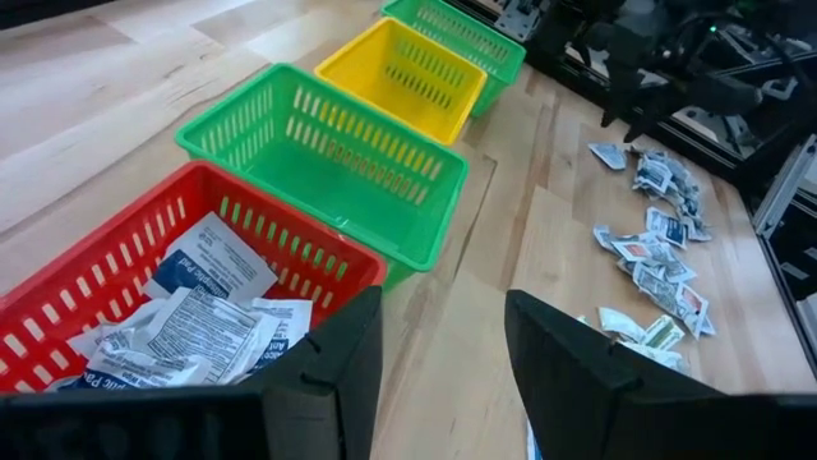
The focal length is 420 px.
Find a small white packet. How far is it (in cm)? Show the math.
Position in the image: (617, 323)
Edge pixels: (599, 315), (644, 335)
Apparent size = √((644 − 599)² + (335 − 315)²) = 49 px
Physical size ≈ 3.7 cm
Distance = focal length × physical size / apparent size = 420 × 3.7 / 49 = 31.7 cm
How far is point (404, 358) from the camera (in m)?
0.247
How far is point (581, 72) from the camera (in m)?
0.615
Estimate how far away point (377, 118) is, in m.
0.289
